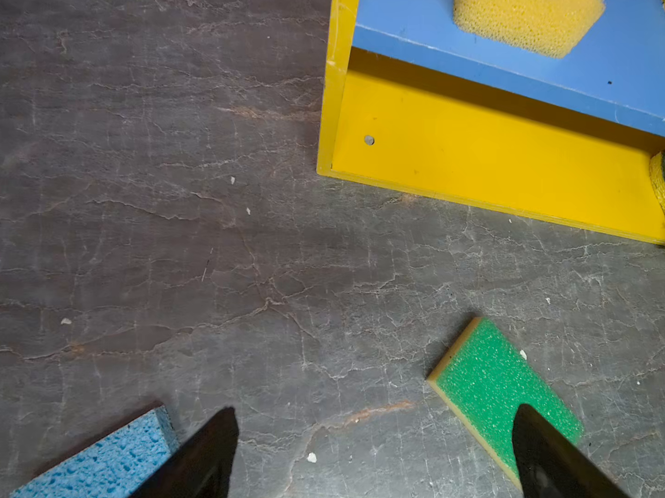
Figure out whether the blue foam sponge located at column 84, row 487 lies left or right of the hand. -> left
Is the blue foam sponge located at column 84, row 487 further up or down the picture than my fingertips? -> down
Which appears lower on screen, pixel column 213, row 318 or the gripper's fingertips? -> the gripper's fingertips
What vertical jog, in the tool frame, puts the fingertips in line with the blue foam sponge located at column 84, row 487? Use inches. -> 4.3 in down
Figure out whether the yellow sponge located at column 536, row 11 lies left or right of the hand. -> right
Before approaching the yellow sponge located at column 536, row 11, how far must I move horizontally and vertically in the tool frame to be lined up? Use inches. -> 3.1 in right and 4.5 in up
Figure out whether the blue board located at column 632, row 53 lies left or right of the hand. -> right
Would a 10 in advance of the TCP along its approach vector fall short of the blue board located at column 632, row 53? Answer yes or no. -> no
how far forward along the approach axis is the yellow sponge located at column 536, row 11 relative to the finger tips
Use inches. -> about 4.8 in
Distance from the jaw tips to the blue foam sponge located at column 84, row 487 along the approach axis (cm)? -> about 3.9 cm
